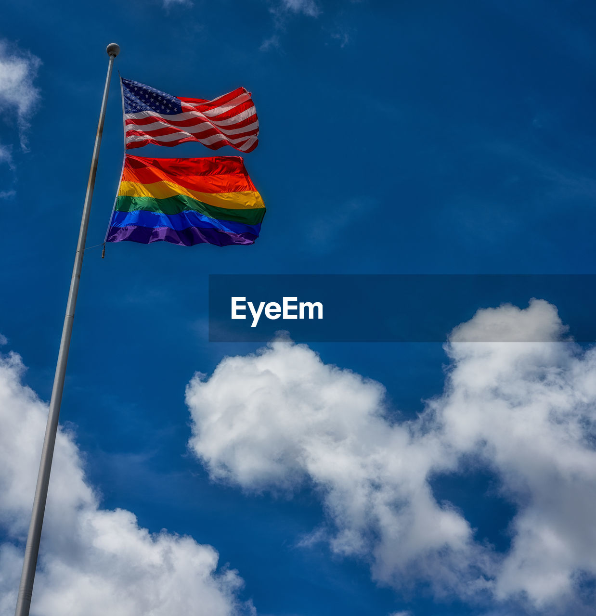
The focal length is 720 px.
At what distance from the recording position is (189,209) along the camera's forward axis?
2758 cm

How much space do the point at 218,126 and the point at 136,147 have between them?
4404mm

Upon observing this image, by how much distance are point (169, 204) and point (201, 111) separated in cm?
560

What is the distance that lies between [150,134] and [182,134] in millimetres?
1588

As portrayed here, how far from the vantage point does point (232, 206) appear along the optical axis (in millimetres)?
28641

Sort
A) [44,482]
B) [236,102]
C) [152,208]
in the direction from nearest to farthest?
[44,482] → [152,208] → [236,102]

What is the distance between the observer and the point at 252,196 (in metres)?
29.2

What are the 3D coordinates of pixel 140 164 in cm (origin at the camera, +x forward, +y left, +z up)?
(2705, 593, 541)

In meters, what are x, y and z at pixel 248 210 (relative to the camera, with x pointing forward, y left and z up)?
(28.81, 2.00, 3.91)

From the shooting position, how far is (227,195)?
28828 millimetres

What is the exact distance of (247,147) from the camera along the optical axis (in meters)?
31.6

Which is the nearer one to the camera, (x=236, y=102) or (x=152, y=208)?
(x=152, y=208)

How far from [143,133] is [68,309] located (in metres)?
9.02

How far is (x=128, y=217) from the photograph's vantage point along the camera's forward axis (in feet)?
84.3

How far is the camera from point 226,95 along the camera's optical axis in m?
31.2

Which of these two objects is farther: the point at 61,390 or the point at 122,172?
the point at 122,172

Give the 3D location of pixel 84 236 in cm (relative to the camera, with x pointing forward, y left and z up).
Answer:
(2342, 696, 233)

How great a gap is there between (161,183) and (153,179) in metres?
0.32

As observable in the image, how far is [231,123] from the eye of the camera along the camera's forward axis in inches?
1220

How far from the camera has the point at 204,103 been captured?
101 ft

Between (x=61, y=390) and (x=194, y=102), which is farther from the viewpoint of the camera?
(x=194, y=102)

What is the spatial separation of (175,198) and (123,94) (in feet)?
15.5

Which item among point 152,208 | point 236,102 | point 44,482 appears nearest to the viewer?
point 44,482
